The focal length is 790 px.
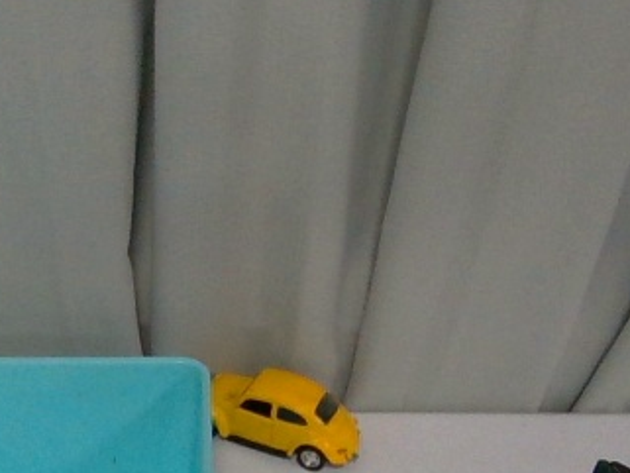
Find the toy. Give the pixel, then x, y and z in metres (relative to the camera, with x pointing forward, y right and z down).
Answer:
[287,420], at (0.451, -0.016, 0.107)

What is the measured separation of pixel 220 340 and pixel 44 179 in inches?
5.81

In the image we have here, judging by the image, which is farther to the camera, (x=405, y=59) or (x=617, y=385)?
(x=617, y=385)

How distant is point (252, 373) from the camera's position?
1.616ft

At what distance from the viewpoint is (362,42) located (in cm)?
39.5

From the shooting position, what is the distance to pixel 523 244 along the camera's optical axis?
0.46 meters

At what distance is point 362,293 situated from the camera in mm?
476

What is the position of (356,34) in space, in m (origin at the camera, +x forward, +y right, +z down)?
(0.388, 0.018, -0.095)

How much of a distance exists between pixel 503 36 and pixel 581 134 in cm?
7.2

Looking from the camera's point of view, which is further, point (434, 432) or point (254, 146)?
point (434, 432)

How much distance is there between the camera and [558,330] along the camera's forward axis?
1.650 feet

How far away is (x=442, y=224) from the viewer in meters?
0.45

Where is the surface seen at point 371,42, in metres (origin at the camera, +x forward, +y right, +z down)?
(0.399, 0.026, -0.094)

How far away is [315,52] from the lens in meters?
0.39

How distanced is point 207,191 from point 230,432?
0.15 metres

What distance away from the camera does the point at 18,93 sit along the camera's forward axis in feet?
1.22

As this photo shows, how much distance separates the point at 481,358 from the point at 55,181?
284 mm

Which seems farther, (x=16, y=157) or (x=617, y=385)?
(x=617, y=385)
